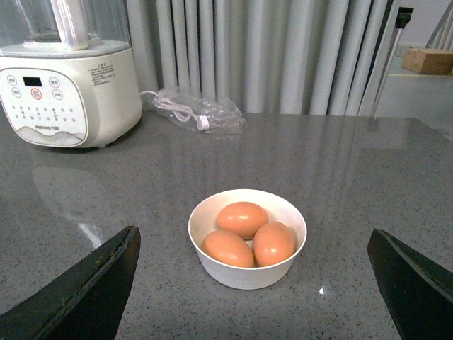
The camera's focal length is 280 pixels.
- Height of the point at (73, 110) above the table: 88 millimeters.
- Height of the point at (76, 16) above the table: 223 millimeters.
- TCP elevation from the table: 168 millimeters.
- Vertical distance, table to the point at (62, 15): 225 millimeters.
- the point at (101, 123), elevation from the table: 59 millimeters.
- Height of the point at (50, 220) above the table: 0 millimeters.
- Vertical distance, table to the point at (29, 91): 118 millimeters.
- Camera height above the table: 239 millimeters.
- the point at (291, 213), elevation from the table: 47 millimeters.
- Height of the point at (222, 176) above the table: 0 millimeters.
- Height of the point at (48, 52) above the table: 174 millimeters.
